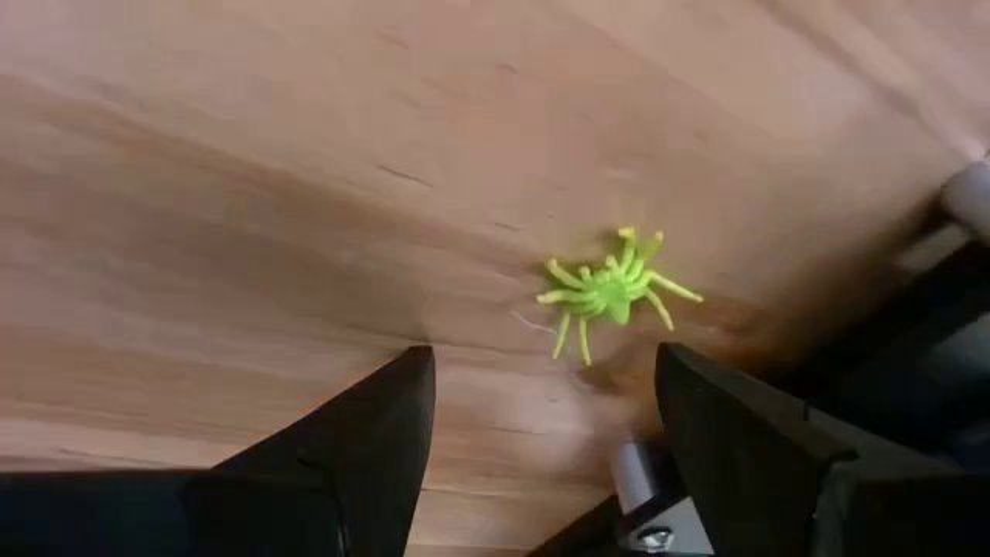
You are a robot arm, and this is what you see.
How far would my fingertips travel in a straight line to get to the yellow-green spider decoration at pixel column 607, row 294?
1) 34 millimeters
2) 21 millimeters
2
